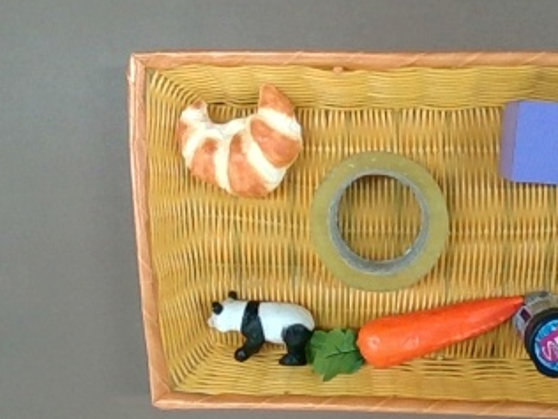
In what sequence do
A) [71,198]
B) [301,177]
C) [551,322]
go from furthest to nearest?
[71,198] → [301,177] → [551,322]

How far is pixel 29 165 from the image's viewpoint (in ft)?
2.08

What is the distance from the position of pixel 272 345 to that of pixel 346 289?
0.270 feet

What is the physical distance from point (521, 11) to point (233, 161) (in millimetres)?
268

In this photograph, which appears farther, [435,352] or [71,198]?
[71,198]

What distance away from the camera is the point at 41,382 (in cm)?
64.7

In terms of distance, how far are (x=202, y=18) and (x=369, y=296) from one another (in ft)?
0.91

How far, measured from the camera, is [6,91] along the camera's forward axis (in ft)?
2.08

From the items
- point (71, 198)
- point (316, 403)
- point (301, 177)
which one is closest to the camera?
point (316, 403)

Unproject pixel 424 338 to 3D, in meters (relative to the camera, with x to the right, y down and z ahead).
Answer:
(0.121, 0.107, 0.554)

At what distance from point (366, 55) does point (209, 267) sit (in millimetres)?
227

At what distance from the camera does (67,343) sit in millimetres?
640

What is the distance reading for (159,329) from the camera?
1.862 ft

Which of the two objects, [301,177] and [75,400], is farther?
[75,400]

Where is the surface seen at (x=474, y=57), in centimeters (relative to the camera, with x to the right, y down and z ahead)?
(14.6, -11.4, 50.5)

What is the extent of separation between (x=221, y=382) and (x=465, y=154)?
0.918 feet

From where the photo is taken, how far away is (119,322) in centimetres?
63.1

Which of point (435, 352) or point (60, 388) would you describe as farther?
point (60, 388)

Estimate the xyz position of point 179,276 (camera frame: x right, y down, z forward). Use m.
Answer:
(-0.082, 0.057, 0.590)

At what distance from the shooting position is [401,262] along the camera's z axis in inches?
22.15

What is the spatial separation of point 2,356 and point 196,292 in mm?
197

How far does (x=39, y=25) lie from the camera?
624 mm

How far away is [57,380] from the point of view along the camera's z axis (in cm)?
64.5
